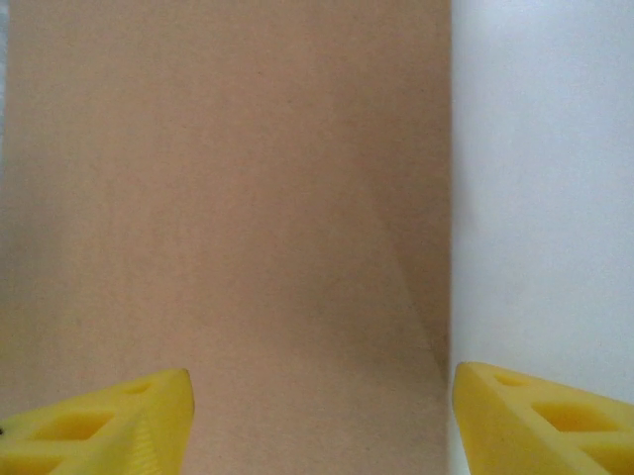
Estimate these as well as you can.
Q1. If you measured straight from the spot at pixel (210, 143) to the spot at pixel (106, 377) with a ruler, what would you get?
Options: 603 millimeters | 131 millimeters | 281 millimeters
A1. 131 millimeters

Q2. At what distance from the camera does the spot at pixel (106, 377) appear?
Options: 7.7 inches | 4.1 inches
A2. 7.7 inches

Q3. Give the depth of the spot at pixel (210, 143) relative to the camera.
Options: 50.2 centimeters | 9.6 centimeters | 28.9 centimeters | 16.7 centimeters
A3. 16.7 centimeters

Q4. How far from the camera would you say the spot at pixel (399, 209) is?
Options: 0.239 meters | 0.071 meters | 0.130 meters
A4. 0.130 meters

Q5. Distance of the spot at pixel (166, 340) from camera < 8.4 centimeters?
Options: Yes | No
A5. No

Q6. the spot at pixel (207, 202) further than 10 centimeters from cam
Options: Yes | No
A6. Yes

